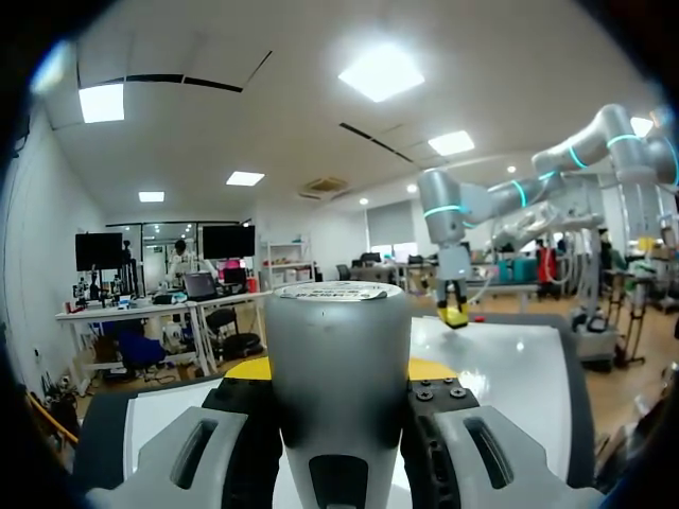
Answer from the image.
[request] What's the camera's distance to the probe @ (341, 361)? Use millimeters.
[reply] 61
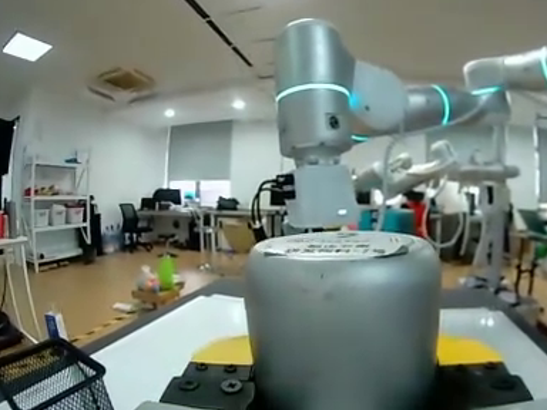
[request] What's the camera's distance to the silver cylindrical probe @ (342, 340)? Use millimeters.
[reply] 59
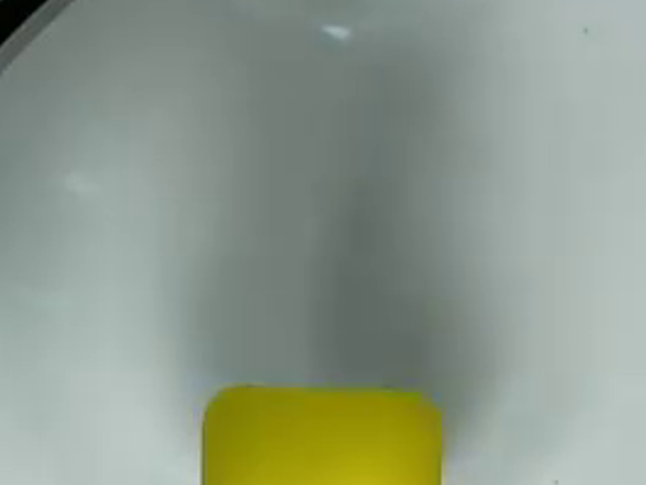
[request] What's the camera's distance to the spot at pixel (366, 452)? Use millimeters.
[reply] 88
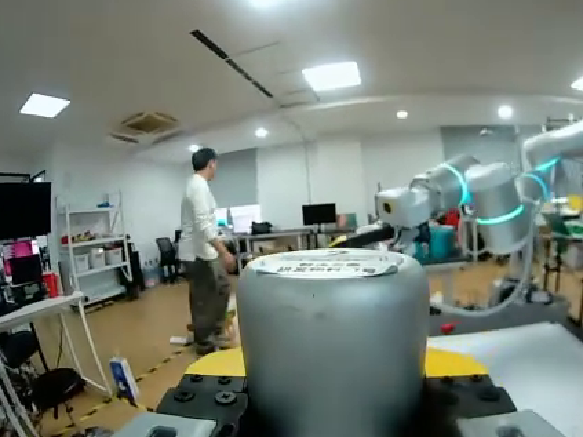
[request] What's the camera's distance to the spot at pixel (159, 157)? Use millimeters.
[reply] 5189
